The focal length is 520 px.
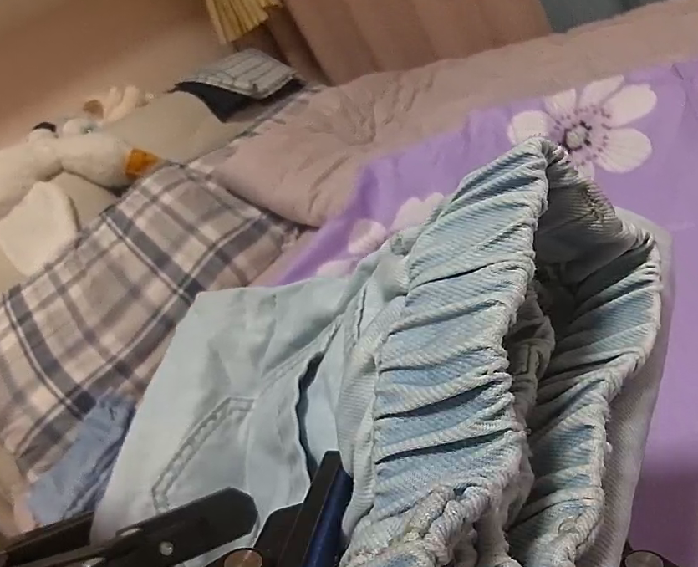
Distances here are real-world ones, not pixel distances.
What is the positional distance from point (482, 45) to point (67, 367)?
130.6 cm

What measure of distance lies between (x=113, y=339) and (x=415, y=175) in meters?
0.558

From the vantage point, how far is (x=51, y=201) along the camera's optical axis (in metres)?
1.007

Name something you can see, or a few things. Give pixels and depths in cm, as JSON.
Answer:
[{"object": "gathered waistband", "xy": [494, 431], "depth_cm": 7.1}, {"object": "stuffed toy", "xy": [26, 180], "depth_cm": 100.1}]

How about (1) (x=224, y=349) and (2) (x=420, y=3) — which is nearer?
(1) (x=224, y=349)

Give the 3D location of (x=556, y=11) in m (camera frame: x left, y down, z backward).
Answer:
(-0.517, -0.751, -1.170)

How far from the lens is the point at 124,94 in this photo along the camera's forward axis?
4.293 ft

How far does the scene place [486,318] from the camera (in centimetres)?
7.8

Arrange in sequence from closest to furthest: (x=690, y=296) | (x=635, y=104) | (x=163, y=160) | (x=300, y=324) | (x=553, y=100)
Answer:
(x=300, y=324) → (x=690, y=296) → (x=635, y=104) → (x=553, y=100) → (x=163, y=160)

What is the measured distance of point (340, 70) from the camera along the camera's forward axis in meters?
1.627

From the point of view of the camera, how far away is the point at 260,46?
1693 mm

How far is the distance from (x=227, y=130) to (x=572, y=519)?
136.6 centimetres

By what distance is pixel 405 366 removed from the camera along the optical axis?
0.276ft

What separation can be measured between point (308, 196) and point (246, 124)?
495 millimetres

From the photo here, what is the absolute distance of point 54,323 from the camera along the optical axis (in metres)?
0.778

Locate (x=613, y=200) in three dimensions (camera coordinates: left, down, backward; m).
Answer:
(-0.268, -0.092, -0.478)

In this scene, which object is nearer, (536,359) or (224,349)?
(536,359)

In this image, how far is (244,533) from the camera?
0.161 metres
